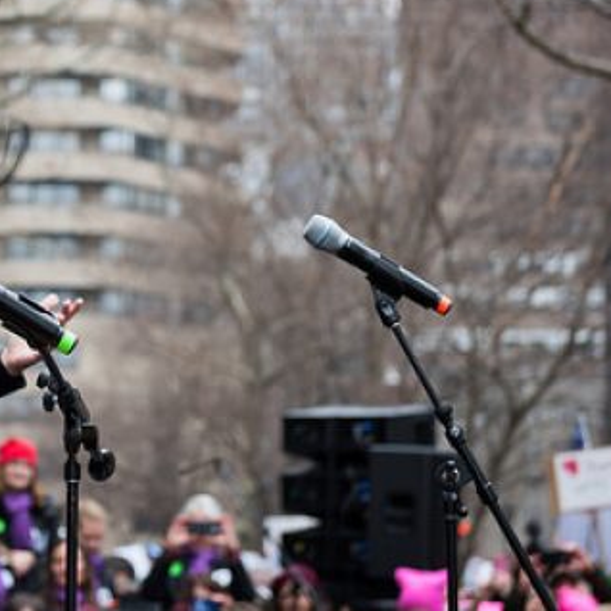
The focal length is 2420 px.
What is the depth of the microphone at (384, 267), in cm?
602.0
